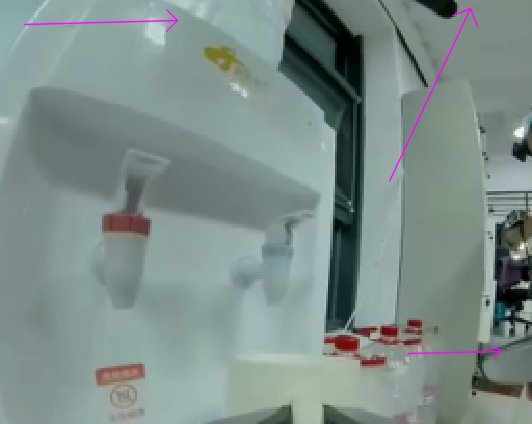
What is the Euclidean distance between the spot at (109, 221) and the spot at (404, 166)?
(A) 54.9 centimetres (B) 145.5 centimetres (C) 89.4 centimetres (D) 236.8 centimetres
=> (B) 145.5 centimetres
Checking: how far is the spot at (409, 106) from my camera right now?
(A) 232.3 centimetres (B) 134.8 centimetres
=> (B) 134.8 centimetres
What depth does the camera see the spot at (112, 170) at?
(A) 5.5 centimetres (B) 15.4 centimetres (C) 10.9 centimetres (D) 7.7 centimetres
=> (B) 15.4 centimetres
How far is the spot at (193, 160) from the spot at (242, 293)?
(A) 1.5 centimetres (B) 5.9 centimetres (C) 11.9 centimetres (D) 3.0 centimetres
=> (C) 11.9 centimetres
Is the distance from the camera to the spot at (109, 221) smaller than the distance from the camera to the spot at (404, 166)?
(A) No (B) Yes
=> (B) Yes
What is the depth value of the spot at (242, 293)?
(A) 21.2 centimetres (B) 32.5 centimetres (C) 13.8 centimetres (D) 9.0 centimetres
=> (A) 21.2 centimetres
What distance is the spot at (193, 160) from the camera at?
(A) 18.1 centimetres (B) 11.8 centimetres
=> (A) 18.1 centimetres
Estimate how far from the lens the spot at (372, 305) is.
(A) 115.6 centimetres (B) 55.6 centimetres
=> (A) 115.6 centimetres
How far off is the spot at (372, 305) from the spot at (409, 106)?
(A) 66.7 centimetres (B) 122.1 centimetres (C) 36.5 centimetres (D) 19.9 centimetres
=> (B) 122.1 centimetres
